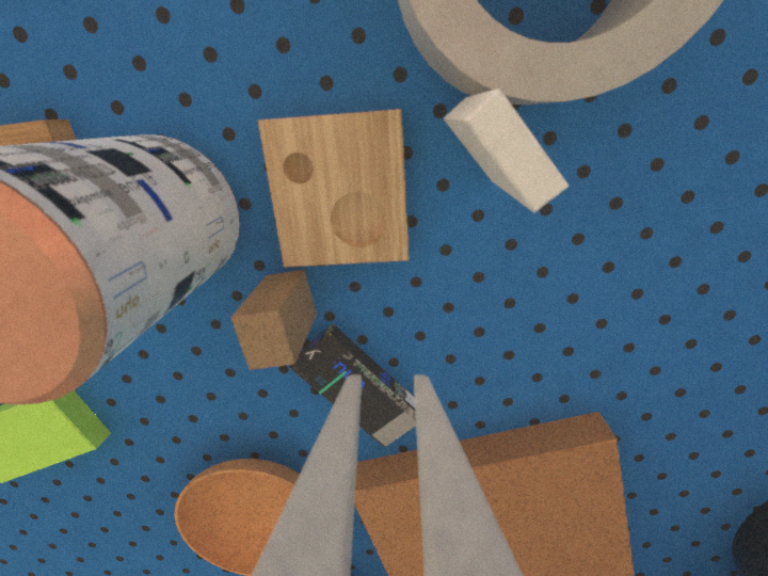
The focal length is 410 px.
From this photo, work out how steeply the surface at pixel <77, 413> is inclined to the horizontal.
90°

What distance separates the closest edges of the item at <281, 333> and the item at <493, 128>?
4.0 inches

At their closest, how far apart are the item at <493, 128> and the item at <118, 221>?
4.2 inches

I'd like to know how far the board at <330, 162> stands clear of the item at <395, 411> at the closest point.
1.5 inches

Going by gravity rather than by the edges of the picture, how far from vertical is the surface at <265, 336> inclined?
90°

